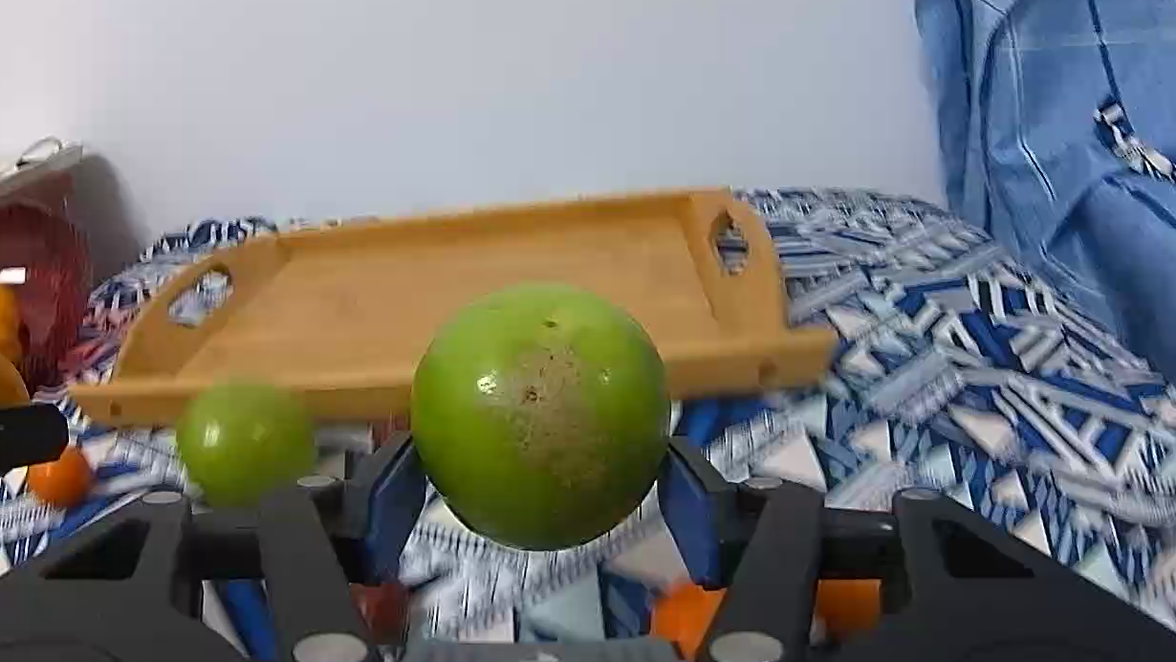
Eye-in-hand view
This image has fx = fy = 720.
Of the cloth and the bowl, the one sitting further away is the bowl.
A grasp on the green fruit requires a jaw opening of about five centimetres.
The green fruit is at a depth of eleven centimetres.
